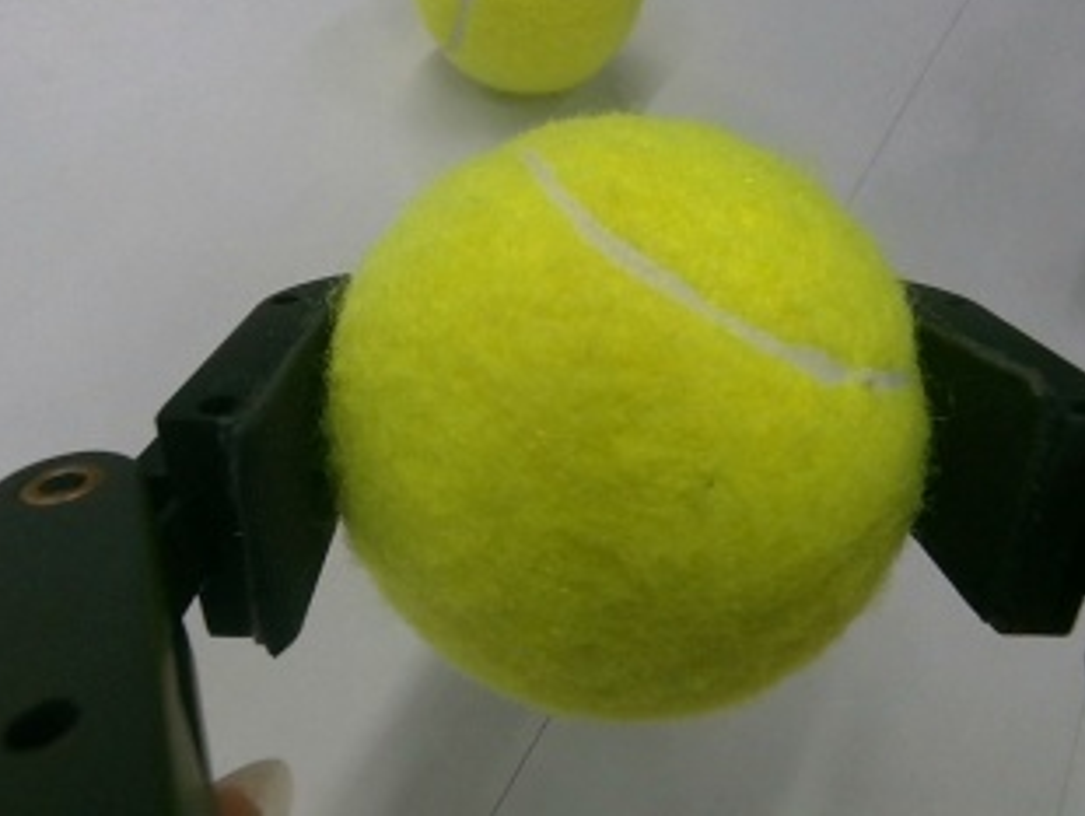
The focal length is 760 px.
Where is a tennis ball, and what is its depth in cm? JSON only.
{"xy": [624, 418], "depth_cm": 7.1}
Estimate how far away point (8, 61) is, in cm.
22.3
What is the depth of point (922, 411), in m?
0.08
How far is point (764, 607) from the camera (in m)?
0.07
